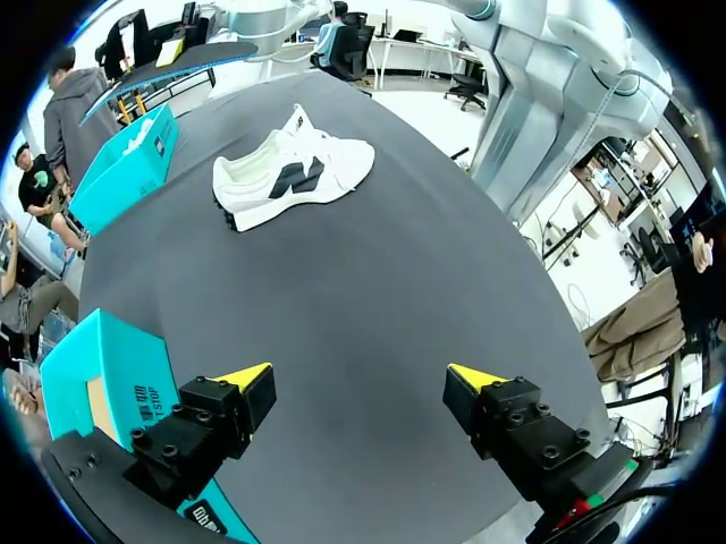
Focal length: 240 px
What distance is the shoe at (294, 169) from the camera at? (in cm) 32.3 cm
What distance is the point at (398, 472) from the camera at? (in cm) 22.2 cm
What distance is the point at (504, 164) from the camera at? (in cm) 60.2 cm
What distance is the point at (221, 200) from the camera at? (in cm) 30.6 cm
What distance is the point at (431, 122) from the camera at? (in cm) 199.2 cm
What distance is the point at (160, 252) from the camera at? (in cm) 33.0 cm
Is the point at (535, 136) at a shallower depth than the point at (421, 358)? no
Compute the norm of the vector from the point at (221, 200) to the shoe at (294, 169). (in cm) 12.1 cm
